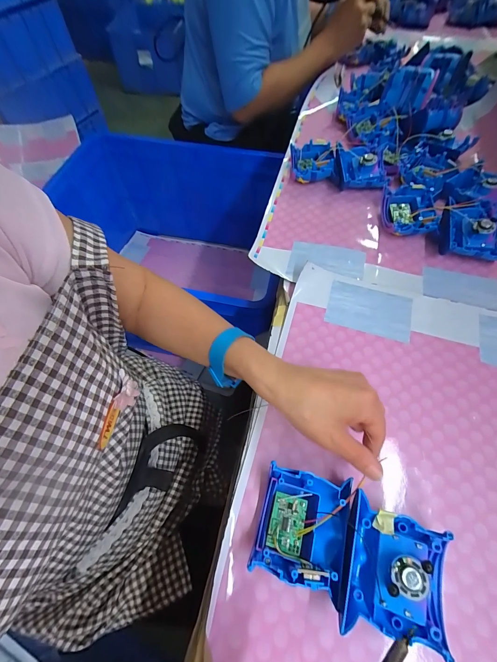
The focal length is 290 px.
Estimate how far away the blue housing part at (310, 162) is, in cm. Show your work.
Edge pixels: (291, 162), (335, 162)
True span ≈ 7.8 cm
Span in pixels = 335 - 291 = 44 px
Depth = focal length × true span / span in pixels = 290 × 7.8 / 44 = 51.4 cm
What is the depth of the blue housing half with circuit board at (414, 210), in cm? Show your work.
Edge pixels: (381, 216), (440, 216)
True span ≈ 9.0 cm
Span in pixels = 440 - 381 = 59 px
Depth = focal length × true span / span in pixels = 290 × 9.0 / 59 = 44.2 cm
